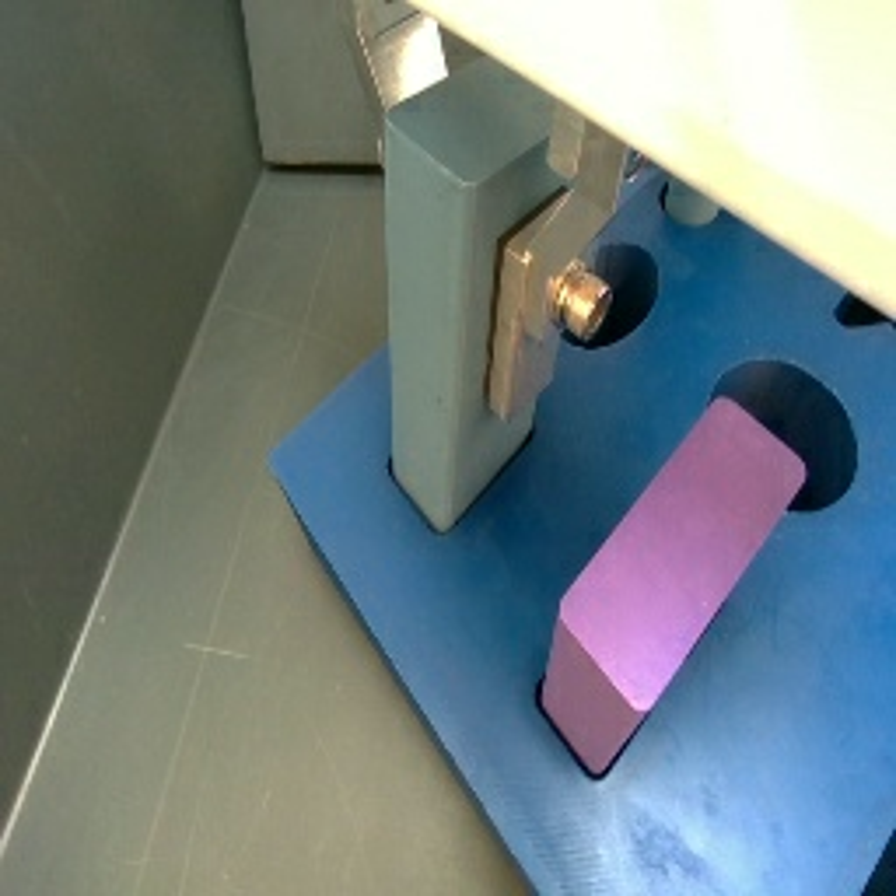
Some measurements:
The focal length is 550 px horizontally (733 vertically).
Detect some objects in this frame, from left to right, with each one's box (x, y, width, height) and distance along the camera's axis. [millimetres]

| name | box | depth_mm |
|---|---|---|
| blue board with holes | [273, 182, 623, 714] | 136 |
| purple rectangular block | [542, 399, 263, 375] | 108 |

